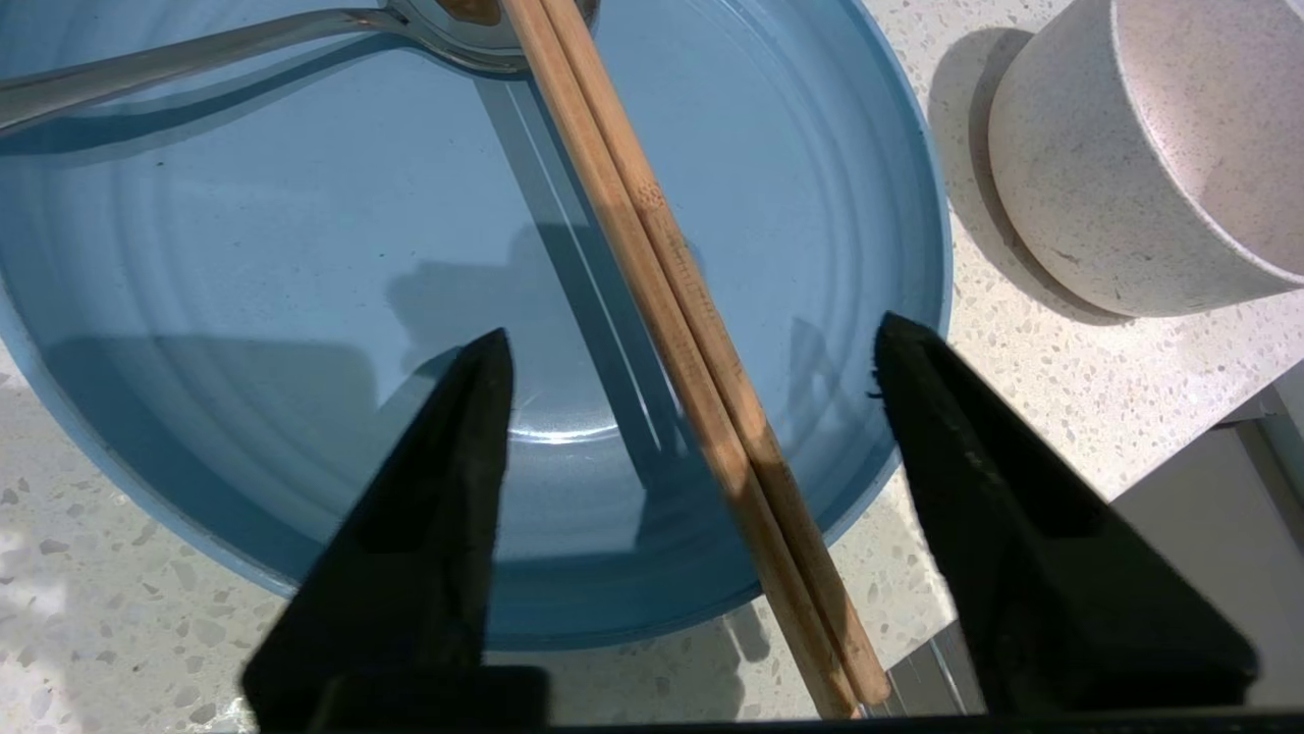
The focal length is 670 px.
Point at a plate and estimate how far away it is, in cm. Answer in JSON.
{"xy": [255, 336], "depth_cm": 12.9}
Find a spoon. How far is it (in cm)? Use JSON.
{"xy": [204, 55], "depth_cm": 12.8}
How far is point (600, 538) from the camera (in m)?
0.143
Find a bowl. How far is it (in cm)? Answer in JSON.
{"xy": [1150, 172], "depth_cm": 17.2}
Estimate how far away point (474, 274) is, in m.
0.146
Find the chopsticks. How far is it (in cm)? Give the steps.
Pixel: (704, 409)
Endpoints: (664, 365), (729, 336)
Size in pixels = sqrt((729 - 664)^2 + (365 - 336)^2) = 71 px
True size ≈ 1.4 cm
Distance from the camera = focal length * true size / size in pixels = 670 * 1.4 / 71 = 13.2 cm
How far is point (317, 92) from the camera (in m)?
0.142
